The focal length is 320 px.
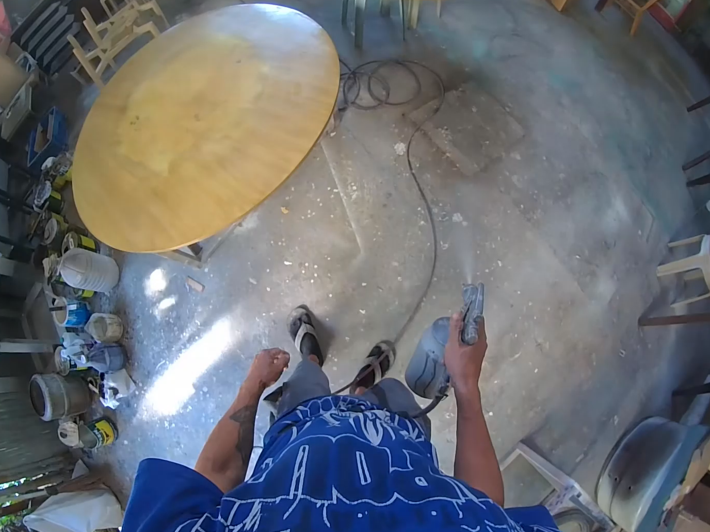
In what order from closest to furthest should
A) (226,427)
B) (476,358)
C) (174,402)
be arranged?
(226,427) < (476,358) < (174,402)

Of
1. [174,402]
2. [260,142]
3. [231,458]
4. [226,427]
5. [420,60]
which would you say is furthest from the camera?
[420,60]

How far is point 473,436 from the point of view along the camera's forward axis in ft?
1.287

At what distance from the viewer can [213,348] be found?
4.288ft

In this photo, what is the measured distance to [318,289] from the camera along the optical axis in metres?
1.323

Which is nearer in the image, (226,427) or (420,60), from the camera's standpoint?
(226,427)

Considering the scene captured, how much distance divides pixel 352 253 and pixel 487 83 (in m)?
1.222

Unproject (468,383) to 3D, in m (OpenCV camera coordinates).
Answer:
(0.168, 0.174, 0.423)

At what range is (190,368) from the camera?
1.291 m

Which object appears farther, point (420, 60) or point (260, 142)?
point (420, 60)

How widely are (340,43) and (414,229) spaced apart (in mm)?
1185

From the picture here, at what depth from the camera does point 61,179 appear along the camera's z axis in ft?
4.497

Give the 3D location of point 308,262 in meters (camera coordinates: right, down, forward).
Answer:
(-0.199, -0.014, 1.340)

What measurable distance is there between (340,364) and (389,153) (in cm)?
96.7

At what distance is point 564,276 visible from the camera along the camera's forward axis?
127.0 cm

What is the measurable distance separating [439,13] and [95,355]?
2.729 metres

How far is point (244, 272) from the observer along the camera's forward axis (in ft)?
4.442

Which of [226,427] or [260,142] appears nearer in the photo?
[226,427]

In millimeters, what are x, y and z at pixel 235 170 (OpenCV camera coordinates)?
(-337, -269, 825)

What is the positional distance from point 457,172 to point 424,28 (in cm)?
100.2

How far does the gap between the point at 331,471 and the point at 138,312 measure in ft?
4.997

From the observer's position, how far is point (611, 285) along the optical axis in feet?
4.098

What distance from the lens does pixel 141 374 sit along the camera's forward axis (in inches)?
49.91
